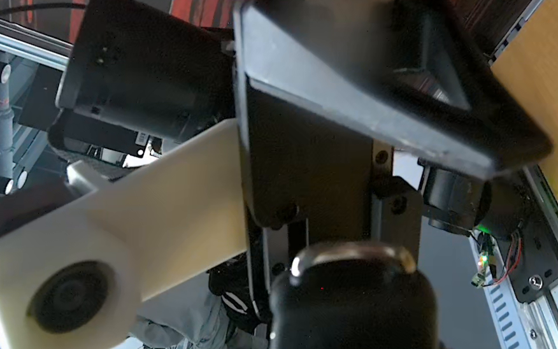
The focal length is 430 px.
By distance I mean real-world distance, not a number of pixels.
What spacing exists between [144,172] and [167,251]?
0.084ft

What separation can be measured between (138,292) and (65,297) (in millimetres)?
18

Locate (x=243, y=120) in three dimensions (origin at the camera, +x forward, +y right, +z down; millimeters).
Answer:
(137, -10, -17)

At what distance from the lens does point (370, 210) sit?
16.9 centimetres

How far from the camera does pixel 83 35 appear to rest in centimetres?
18.1

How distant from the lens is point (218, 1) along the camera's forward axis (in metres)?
0.67

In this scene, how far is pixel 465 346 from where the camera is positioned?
54.4cm

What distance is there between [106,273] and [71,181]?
0.091 feet

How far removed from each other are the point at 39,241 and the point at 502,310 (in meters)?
0.52

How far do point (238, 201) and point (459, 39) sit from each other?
0.09m

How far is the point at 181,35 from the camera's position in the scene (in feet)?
0.62

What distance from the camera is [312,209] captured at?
0.518 feet

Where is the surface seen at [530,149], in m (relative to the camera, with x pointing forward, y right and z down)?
(0.079, 0.050, -0.005)

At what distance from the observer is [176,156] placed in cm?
14.4

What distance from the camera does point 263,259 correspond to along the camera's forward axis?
0.17 meters

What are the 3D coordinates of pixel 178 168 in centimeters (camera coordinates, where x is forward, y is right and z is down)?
(14.4, -3.1, -0.3)

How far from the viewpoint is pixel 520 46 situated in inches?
22.65
